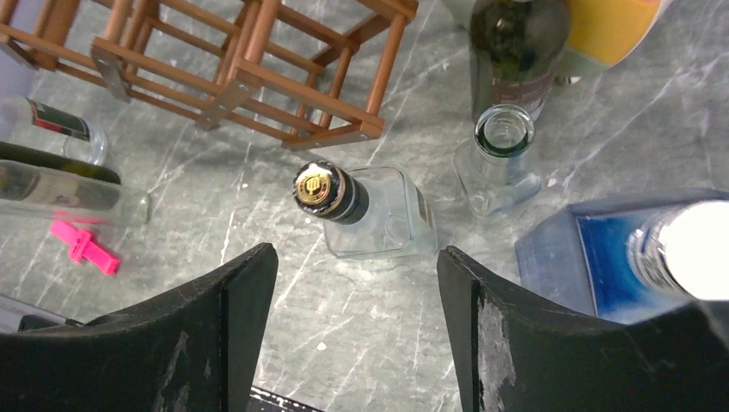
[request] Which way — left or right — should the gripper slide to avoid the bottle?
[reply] left
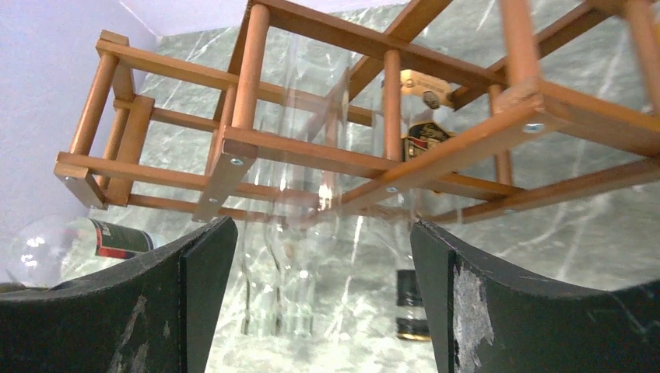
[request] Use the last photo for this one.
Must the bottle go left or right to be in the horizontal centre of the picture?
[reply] right
